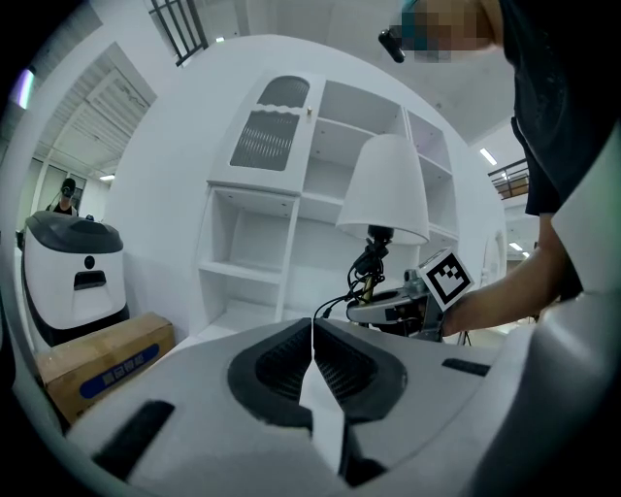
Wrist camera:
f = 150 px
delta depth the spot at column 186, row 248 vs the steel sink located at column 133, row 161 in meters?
I can't tell, because I don't see any steel sink.

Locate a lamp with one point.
column 387, row 189

